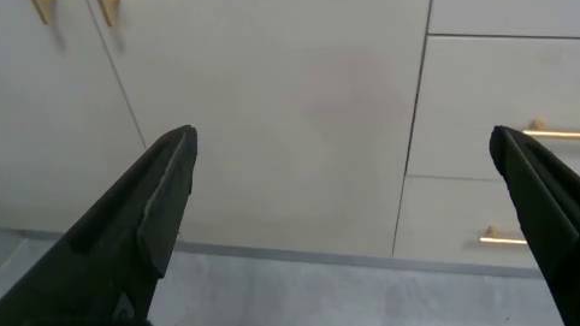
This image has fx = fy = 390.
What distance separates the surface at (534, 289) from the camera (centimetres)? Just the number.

68

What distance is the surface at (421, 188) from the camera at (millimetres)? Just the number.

540

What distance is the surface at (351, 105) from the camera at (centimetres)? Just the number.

47

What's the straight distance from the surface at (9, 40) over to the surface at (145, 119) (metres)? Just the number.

0.18

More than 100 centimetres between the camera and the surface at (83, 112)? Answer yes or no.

no

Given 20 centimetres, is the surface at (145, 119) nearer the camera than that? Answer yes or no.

no

